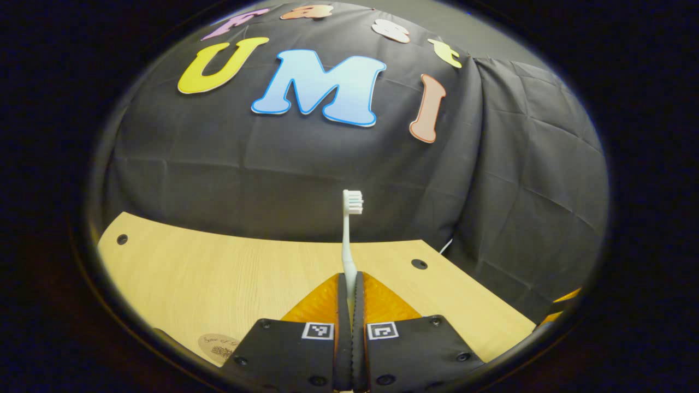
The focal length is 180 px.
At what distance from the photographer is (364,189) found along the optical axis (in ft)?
2.01

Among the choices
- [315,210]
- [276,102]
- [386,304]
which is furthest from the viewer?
[315,210]

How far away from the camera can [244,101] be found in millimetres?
383

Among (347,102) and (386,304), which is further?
(347,102)

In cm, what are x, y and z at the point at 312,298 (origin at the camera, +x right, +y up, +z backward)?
(-2.3, -7.0, -9.1)

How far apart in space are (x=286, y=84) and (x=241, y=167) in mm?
324

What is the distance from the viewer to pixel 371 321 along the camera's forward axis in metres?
0.07

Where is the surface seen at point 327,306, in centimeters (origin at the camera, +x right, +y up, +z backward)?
(-1.2, -7.0, -8.3)

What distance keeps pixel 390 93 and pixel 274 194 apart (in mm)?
565

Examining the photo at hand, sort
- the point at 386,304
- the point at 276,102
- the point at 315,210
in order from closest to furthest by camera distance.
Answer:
the point at 386,304 < the point at 276,102 < the point at 315,210

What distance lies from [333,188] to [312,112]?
290 millimetres

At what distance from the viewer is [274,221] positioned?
0.56m

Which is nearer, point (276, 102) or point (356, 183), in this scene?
point (276, 102)

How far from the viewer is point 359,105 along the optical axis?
49.7cm

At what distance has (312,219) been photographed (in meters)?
0.61

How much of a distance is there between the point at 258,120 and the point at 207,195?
1.055ft

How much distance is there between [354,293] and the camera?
0.348 feet

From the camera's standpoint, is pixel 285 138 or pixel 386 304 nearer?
pixel 386 304

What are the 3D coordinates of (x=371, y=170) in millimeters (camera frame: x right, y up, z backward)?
(78, 114, -598)

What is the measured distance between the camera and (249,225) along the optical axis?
1.769ft

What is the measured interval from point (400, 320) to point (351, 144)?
21.53 inches

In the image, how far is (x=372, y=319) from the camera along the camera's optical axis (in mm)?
69

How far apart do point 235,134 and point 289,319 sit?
0.54 metres
